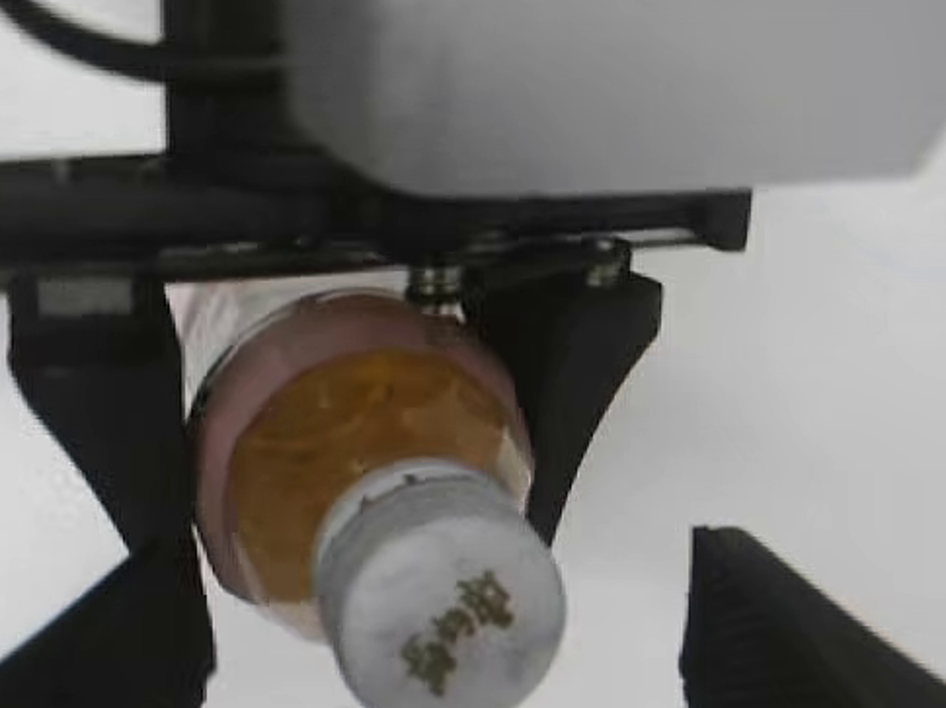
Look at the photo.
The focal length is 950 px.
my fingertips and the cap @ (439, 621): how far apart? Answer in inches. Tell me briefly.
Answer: Looks like 0.6 inches.
